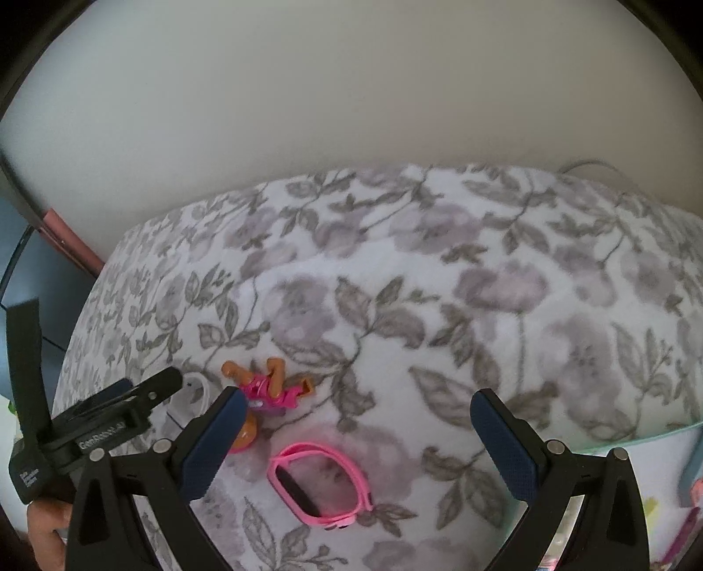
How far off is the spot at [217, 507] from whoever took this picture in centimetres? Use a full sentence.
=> Measured from the camera, the spot at [217, 507] is 14.9 cm away.
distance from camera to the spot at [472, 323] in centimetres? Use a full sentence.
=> The depth of the spot at [472, 323] is 16.2 cm.
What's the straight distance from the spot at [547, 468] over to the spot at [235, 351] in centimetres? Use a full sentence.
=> The spot at [235, 351] lies at a distance from the spot at [547, 468] of about 22.0 cm.
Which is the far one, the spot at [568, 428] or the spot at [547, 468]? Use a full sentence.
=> Out of the spot at [568, 428] and the spot at [547, 468], the one further from the camera is the spot at [568, 428].
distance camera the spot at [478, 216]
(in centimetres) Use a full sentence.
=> The distance from the camera to the spot at [478, 216] comes out to 20.6 cm.
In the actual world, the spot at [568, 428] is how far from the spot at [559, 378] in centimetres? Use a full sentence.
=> The real-world distance between the spot at [568, 428] and the spot at [559, 378] is approximately 3.3 cm.
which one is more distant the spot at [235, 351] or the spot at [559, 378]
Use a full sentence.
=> Comparing the spot at [559, 378] and the spot at [235, 351], the more distant object is the spot at [235, 351].
